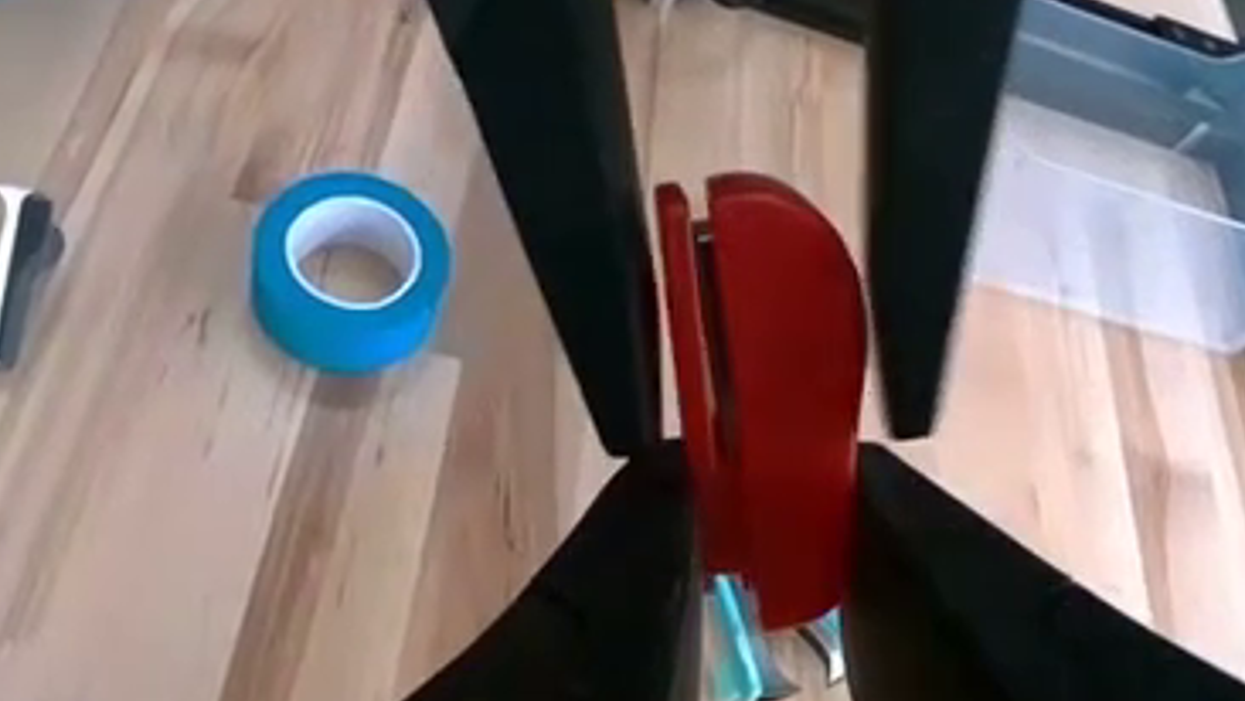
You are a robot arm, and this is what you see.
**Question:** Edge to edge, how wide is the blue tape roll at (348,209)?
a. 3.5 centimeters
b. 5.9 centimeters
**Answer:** b. 5.9 centimeters

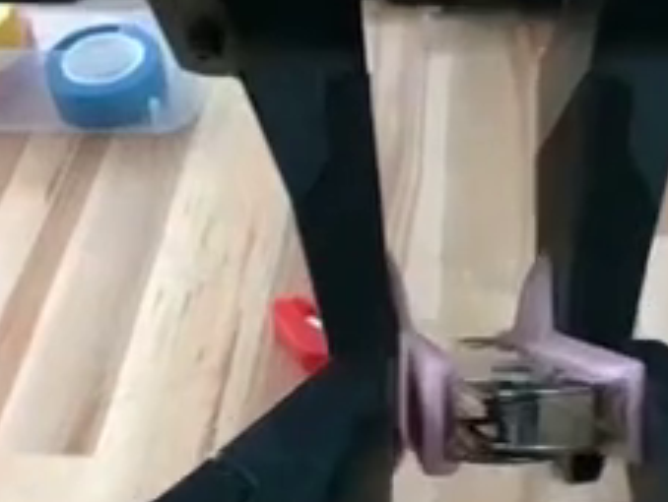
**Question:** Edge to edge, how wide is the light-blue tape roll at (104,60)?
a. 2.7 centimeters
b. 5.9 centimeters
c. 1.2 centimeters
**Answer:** b. 5.9 centimeters

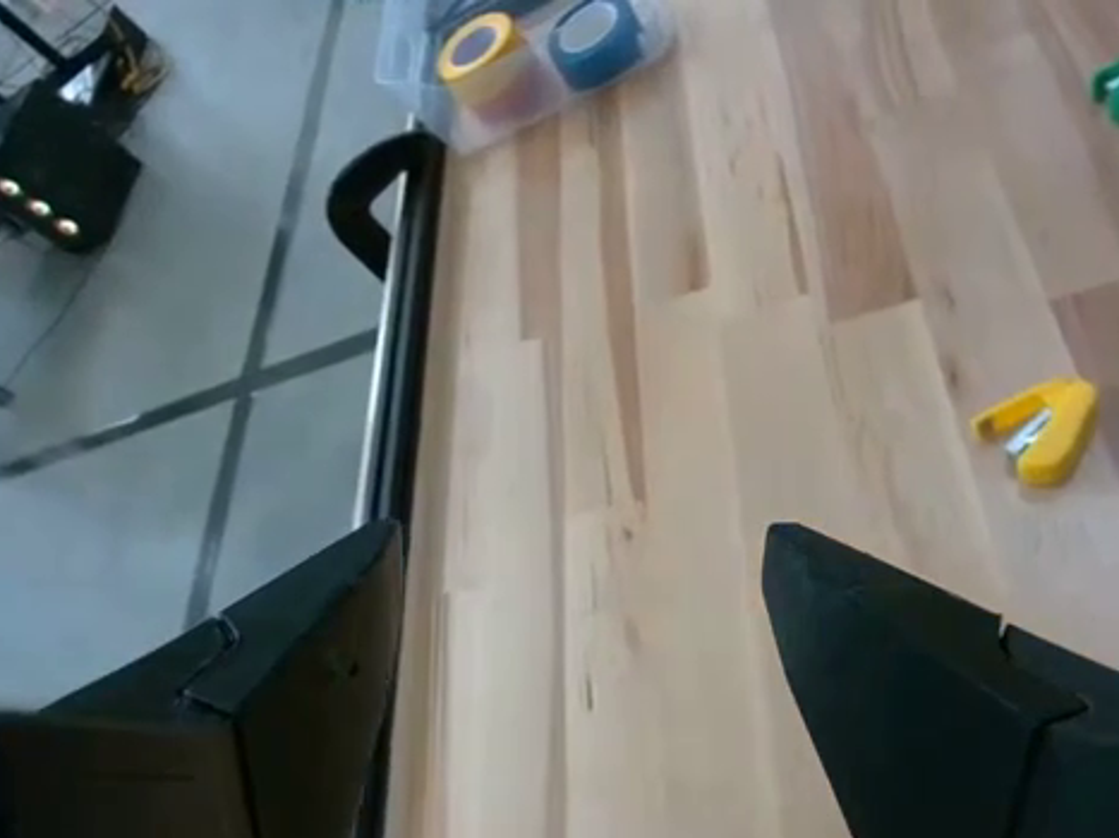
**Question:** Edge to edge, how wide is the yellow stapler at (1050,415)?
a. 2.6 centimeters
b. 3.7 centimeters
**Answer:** b. 3.7 centimeters

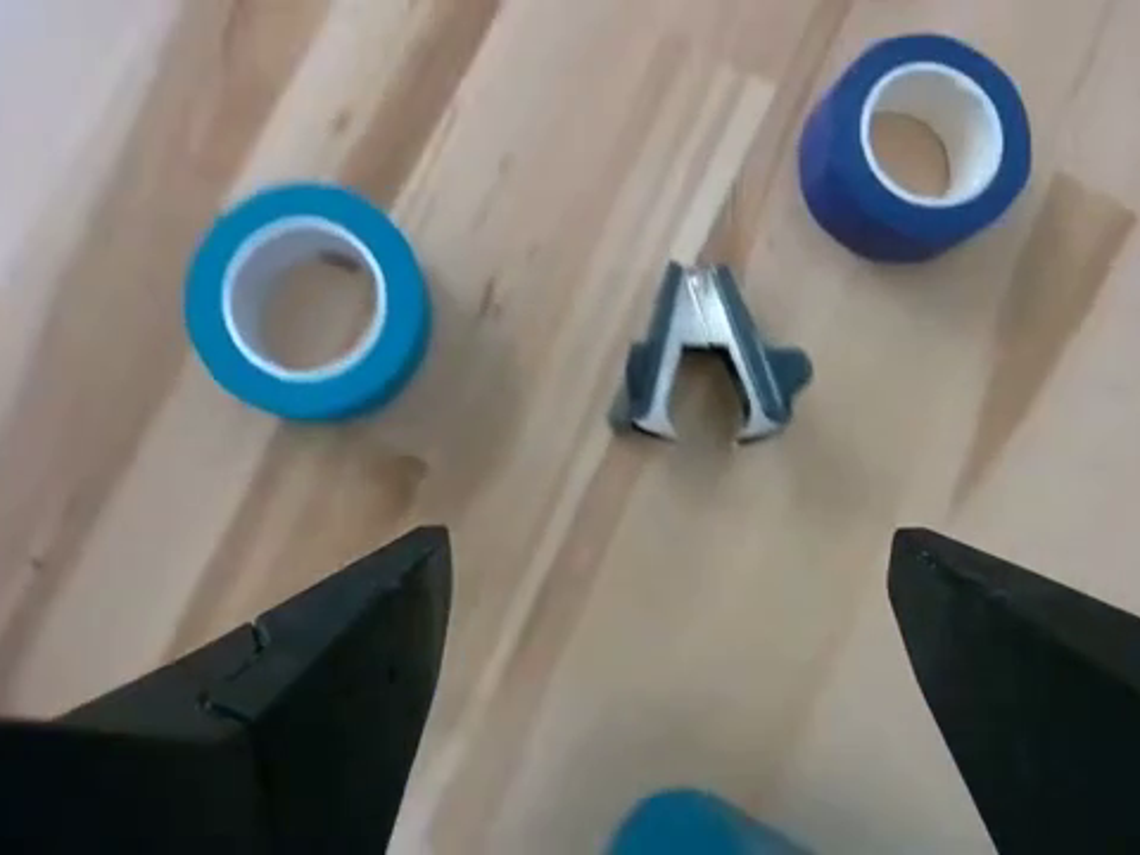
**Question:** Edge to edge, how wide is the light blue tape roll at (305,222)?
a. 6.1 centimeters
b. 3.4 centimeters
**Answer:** a. 6.1 centimeters

